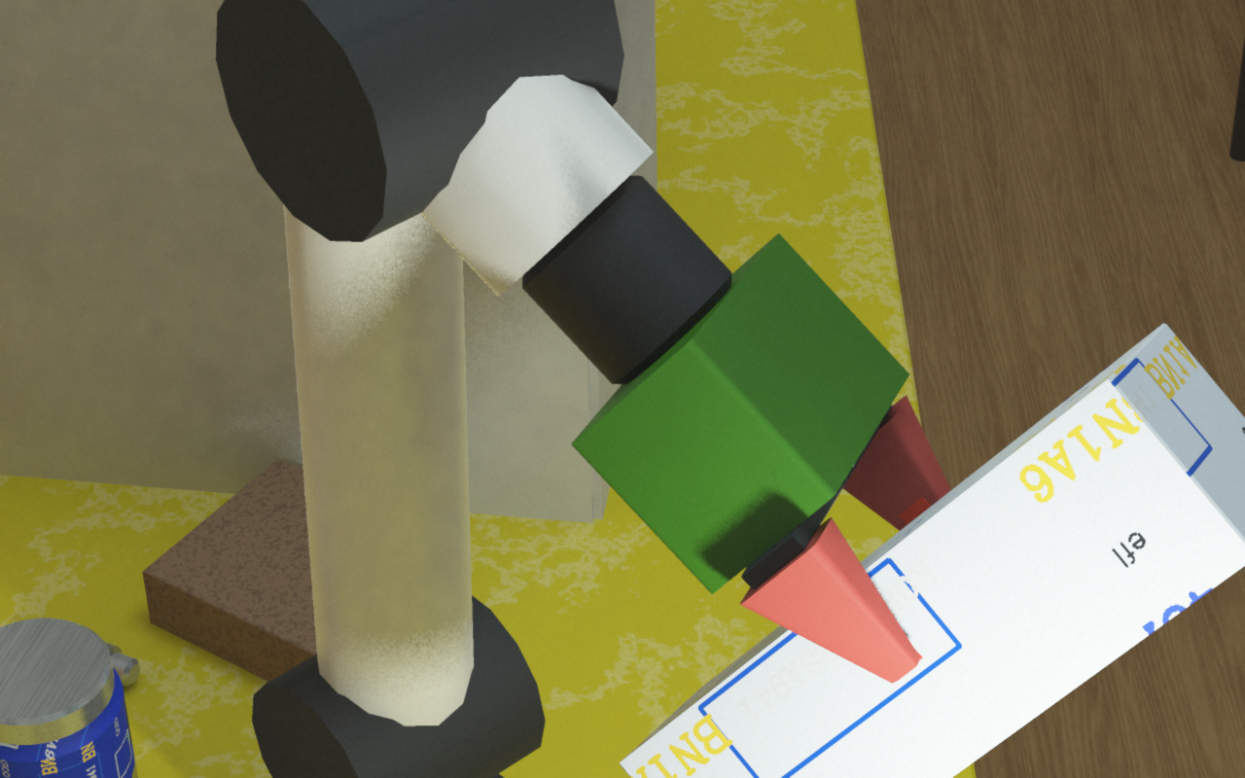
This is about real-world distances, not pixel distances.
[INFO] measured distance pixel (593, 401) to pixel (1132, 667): 4.7 feet
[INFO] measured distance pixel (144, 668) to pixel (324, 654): 0.8 feet
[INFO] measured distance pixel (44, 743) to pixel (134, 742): 0.6 feet
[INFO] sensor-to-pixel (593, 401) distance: 4.8 feet
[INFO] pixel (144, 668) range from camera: 4.7 feet
